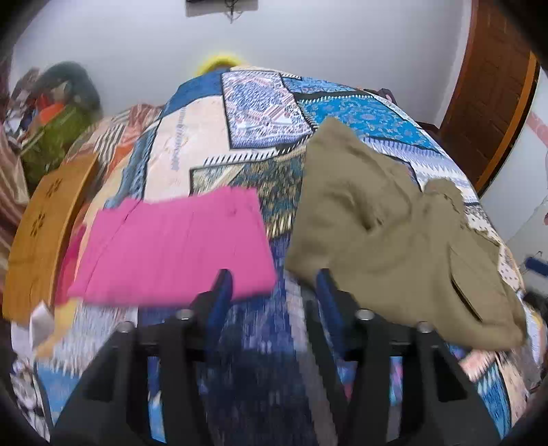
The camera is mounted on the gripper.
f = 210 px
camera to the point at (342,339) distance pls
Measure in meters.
approximately 0.067 meters
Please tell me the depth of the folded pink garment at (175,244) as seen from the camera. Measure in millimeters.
approximately 218 millimeters
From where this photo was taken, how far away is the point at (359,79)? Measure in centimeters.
approximately 123.6 centimeters
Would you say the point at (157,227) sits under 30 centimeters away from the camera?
yes
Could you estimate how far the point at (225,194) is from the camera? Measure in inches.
approximately 10.8 inches
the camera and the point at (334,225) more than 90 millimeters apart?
yes
